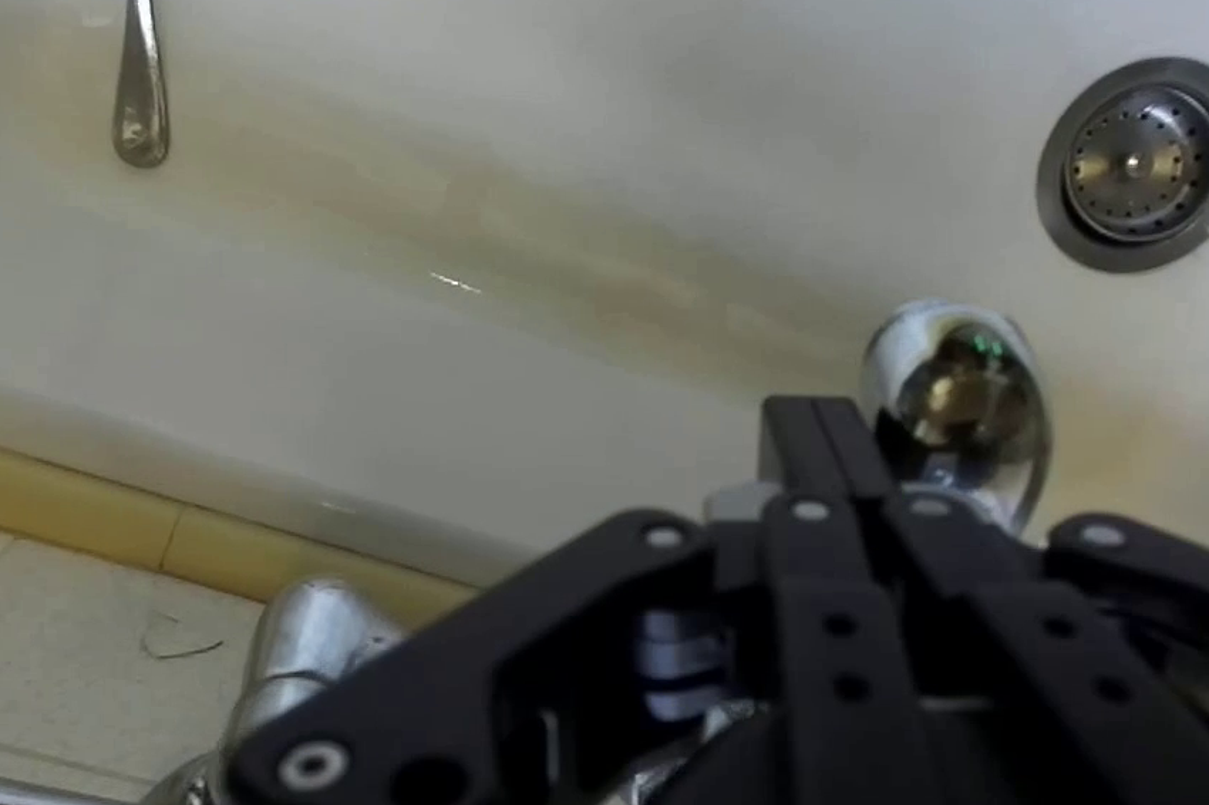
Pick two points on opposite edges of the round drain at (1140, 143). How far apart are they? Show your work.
True size: about 10.8 cm
Endpoints: (1101, 268), (1167, 58)
Apparent size = sqrt((1167 - 1101)^2 + (268 - 58)^2) = 220 px
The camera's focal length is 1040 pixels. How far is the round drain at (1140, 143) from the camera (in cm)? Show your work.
Depth = focal length * true size / apparent size = 1040 * 10.8 / 220 = 51.1 cm
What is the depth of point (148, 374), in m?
0.429
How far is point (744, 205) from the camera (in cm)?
53.3
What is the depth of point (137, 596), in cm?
38.2
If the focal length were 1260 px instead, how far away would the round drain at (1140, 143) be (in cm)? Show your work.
Depth = focal length * true size / apparent size = 1260 * 10.8 / 220 = 61.9 cm
